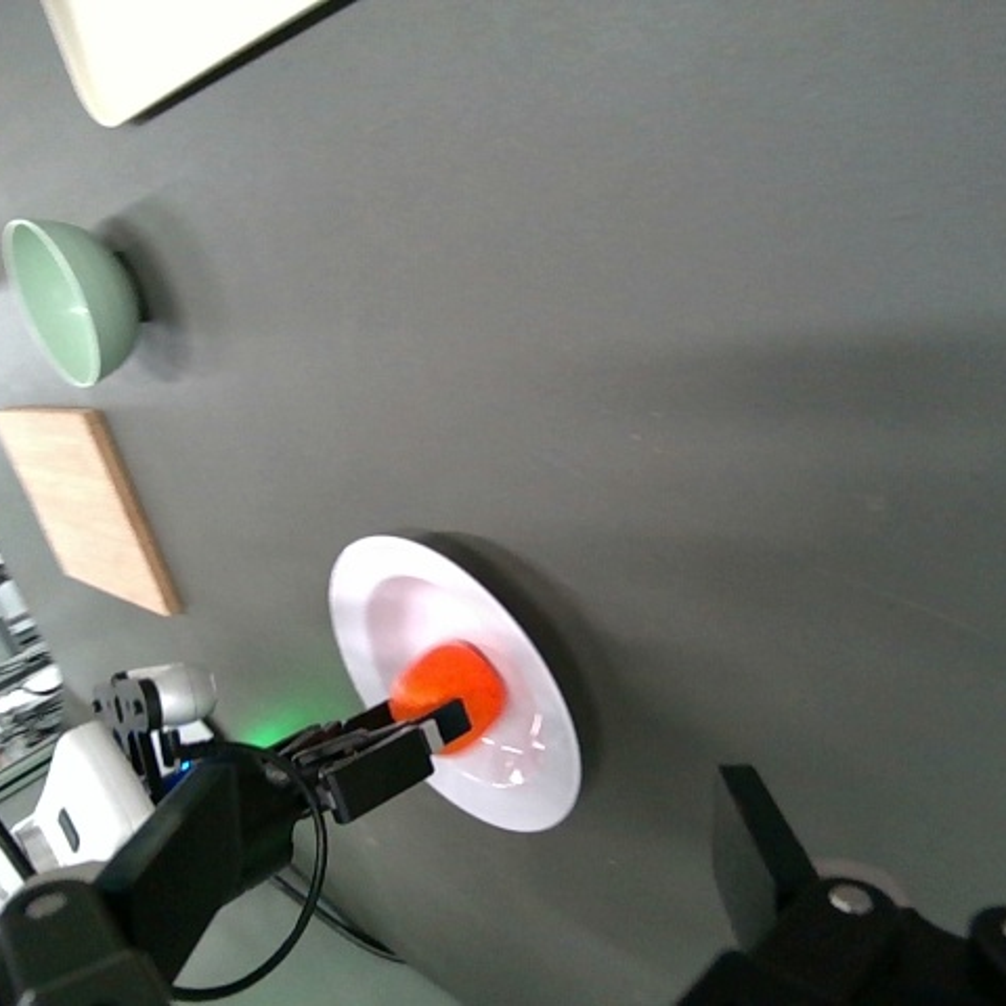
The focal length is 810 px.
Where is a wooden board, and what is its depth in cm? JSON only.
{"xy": [61, 451], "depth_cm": 89.6}
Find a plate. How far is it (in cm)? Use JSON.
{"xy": [403, 602], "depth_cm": 54.8}
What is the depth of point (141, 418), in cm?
73.8
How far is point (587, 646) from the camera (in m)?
0.457
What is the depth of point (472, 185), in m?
0.376
